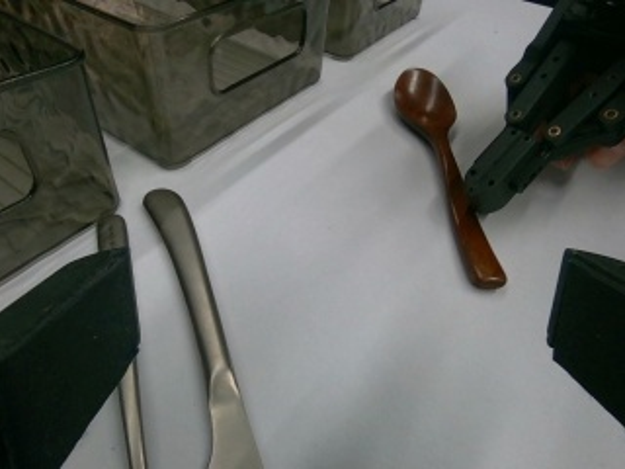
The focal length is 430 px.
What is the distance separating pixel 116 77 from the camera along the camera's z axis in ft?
0.679

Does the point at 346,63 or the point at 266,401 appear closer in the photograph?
the point at 266,401

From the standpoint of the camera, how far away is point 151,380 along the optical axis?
0.153m

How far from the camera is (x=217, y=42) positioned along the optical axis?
211 mm

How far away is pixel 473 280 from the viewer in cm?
19.8

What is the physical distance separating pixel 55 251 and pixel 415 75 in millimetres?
244

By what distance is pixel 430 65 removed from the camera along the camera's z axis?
353mm

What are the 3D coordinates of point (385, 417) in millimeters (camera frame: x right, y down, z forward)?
(26, 66, 153)

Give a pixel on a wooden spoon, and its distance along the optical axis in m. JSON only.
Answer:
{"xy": [452, 184], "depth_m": 0.235}

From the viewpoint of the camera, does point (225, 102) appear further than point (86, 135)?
Yes

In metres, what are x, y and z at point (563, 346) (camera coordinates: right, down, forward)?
(0.049, 0.022, 0.084)

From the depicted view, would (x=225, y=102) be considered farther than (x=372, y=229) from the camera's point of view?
Yes

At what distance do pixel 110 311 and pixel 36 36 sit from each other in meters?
0.156

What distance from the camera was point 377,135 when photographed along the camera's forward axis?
0.275 metres

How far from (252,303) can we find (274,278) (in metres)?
0.016

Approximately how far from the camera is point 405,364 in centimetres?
16.8

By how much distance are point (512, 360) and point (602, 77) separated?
136 mm

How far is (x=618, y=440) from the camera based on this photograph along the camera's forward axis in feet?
0.511
